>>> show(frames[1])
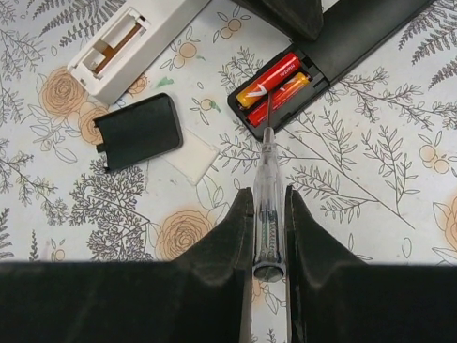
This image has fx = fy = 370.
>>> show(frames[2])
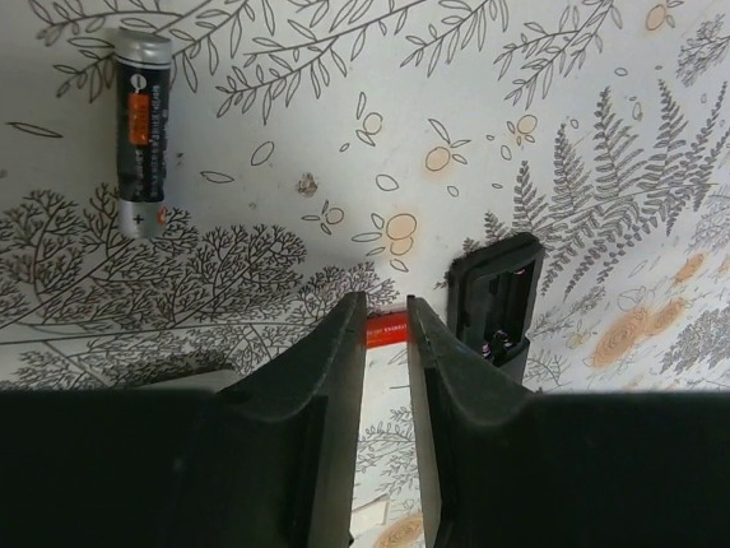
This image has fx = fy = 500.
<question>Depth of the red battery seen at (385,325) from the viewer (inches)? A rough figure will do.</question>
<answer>It's about 7 in away.</answer>
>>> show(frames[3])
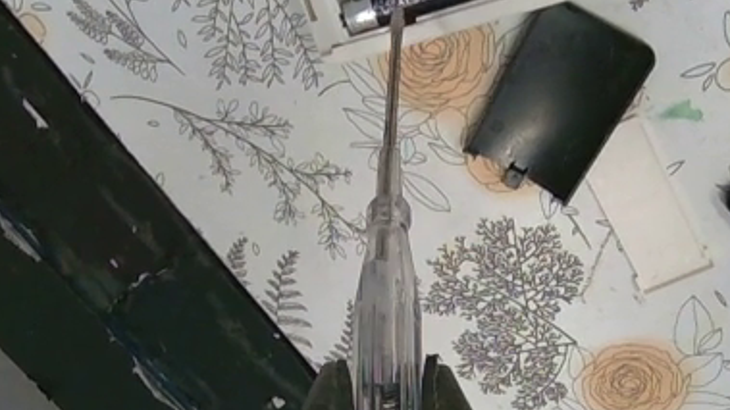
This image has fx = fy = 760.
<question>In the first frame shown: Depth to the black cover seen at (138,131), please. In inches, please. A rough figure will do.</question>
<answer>Around 9 in.</answer>
